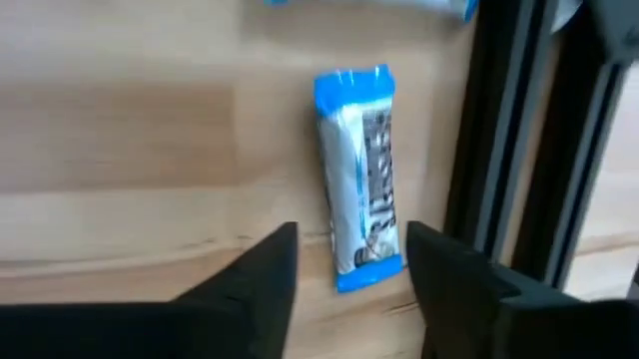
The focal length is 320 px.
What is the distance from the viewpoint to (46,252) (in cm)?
10.5

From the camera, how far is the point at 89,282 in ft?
0.368

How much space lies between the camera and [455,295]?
73 millimetres

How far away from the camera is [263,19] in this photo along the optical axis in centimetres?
10.9

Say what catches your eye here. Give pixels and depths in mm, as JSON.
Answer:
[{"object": "blue-and-white candy bar", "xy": [361, 179], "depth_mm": 125}]

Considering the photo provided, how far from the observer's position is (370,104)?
11.8cm

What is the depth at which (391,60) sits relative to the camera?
0.129 m

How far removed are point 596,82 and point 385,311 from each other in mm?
146

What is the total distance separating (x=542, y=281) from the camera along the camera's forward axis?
0.175 metres

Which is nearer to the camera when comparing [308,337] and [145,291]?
[145,291]

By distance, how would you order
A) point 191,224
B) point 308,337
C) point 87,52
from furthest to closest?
point 308,337 > point 191,224 > point 87,52

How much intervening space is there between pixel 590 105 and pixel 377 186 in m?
0.111

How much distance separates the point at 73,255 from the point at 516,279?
5.19 inches

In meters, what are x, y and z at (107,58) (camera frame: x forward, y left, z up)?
(0.097, 0.066, 0.037)

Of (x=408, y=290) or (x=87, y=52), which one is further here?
(x=408, y=290)

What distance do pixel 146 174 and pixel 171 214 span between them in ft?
0.055

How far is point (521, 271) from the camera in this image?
7.23 inches

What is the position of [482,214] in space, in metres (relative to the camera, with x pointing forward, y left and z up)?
(0.146, -0.071, -0.016)
